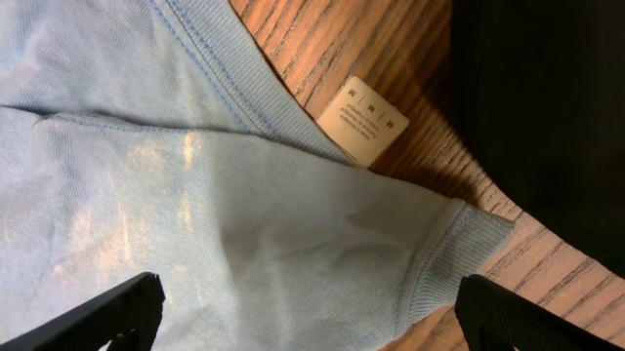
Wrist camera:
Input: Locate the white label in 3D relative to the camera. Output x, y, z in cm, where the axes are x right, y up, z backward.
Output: [1.9, 1.9, -11.4]
